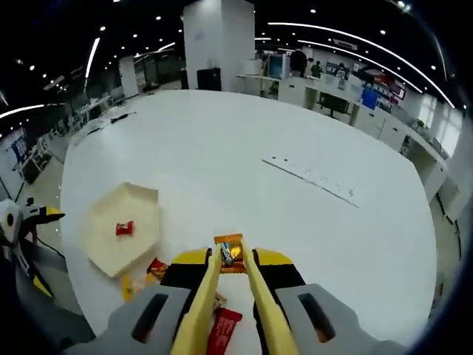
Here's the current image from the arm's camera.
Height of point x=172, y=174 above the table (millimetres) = 0
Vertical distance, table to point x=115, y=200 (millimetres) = 16
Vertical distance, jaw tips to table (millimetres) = 121
